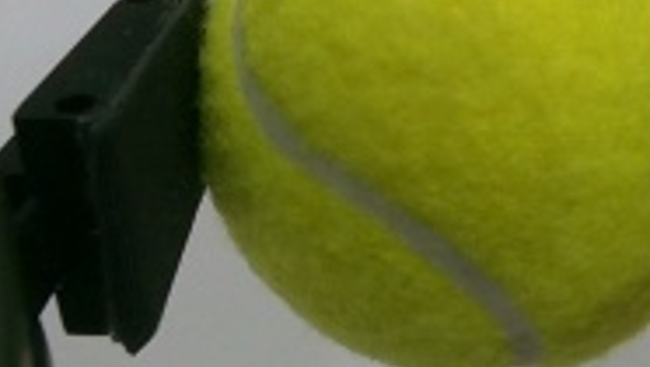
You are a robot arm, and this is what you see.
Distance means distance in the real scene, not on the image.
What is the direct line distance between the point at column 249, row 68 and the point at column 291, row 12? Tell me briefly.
About 0.7 cm apart.
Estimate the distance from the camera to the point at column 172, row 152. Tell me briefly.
The depth is 8.9 cm.
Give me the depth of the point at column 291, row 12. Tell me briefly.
It's about 6.5 cm away.
